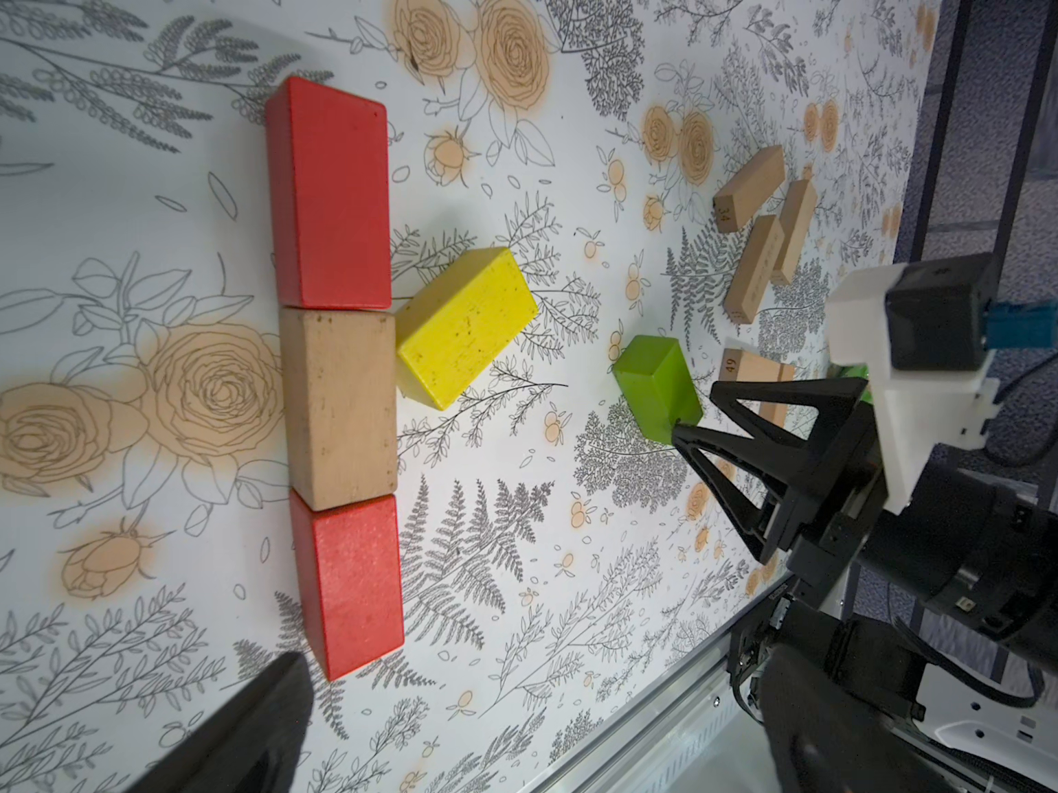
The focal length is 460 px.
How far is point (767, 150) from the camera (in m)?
0.33
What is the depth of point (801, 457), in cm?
23.4
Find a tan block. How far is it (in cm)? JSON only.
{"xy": [336, 347], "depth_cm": 14.4}
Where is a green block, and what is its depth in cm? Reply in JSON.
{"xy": [653, 375], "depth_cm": 25.7}
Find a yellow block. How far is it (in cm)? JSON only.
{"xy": [474, 307], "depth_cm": 17.3}
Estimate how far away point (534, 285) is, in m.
0.23
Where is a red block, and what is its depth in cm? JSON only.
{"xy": [327, 144], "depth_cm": 13.3}
